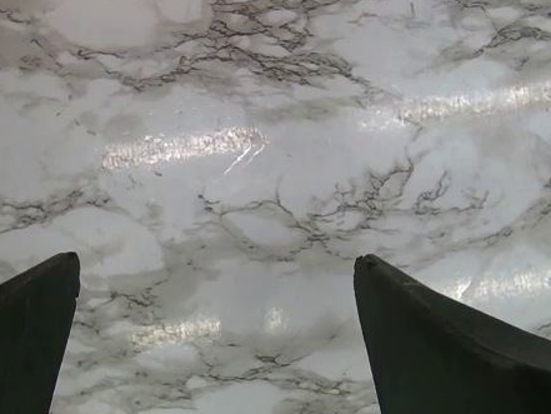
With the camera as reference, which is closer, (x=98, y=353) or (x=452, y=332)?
(x=452, y=332)

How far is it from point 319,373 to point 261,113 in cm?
18.6

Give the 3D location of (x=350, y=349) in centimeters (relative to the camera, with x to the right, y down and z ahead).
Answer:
(5.2, 10.0, 34.9)

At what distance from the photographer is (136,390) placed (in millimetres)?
340

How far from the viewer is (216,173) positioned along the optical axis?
336mm

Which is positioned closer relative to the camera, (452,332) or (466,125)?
(452,332)

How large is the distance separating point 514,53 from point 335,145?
138mm

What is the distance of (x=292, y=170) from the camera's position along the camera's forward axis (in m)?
0.340

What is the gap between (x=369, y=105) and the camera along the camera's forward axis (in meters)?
0.341

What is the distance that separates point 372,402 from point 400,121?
197mm

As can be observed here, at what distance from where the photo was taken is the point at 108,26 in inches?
12.79

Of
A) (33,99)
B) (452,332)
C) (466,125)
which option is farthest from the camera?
(466,125)

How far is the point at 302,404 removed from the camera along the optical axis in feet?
1.146

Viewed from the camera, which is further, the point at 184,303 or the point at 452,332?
the point at 184,303

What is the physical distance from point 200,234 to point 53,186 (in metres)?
0.108

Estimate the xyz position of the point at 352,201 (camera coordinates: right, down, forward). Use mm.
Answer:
(53, -4, 344)

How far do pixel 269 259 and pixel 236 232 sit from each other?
0.097 ft

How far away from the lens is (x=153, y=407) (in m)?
0.342

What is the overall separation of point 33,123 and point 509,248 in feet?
1.123

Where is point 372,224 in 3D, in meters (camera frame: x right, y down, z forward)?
(0.067, 0.012, 0.346)

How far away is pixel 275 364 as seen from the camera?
34.6cm

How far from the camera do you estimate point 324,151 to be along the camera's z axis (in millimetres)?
340

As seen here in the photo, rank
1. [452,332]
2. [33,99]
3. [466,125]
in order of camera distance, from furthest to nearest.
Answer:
[466,125] > [33,99] > [452,332]
